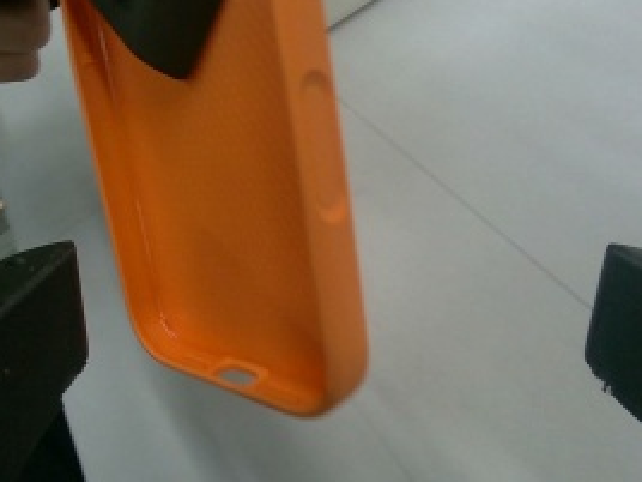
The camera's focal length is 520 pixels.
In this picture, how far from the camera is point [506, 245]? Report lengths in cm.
about 22.2 centimeters
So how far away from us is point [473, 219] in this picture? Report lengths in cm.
about 23.3 centimeters
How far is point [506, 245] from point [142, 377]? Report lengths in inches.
about 6.6 inches
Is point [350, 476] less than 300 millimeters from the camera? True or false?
true
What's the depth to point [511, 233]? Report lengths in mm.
about 225 millimeters
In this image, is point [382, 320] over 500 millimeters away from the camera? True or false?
false
